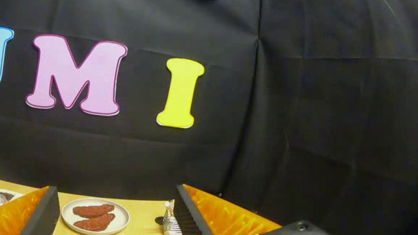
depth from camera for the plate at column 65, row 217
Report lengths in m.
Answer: 0.515 metres.
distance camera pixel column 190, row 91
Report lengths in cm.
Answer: 90.8 centimetres.
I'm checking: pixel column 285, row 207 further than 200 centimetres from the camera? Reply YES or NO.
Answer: NO.
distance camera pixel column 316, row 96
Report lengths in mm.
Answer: 844 millimetres.
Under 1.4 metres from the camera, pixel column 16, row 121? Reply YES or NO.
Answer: YES.
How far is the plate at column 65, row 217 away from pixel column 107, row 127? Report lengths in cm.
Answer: 39.8 centimetres.
